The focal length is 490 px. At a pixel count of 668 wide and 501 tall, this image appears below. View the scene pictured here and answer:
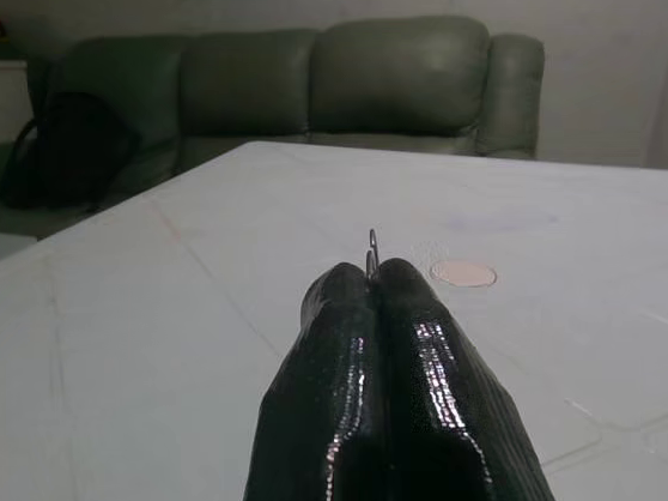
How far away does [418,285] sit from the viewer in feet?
0.273

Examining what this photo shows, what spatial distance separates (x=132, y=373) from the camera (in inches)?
10.47

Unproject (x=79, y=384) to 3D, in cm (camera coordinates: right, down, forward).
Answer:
(-13.5, 7.1, 25.8)

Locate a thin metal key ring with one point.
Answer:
(372, 251)

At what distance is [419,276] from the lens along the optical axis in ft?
0.301

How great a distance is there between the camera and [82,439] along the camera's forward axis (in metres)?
0.222

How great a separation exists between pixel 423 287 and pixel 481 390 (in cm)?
2.5

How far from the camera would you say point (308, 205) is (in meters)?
0.523

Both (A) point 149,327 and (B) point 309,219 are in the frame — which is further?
(B) point 309,219

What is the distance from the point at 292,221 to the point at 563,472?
0.334 metres

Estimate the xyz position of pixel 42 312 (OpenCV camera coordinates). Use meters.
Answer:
(-0.197, 0.042, 0.329)

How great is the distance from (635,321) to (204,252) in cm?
32.1

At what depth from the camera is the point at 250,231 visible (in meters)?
0.456

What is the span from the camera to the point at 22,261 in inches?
15.87

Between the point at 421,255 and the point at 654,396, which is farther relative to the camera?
the point at 421,255

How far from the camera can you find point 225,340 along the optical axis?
11.54 inches

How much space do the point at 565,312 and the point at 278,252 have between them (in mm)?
223

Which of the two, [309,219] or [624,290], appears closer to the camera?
[624,290]
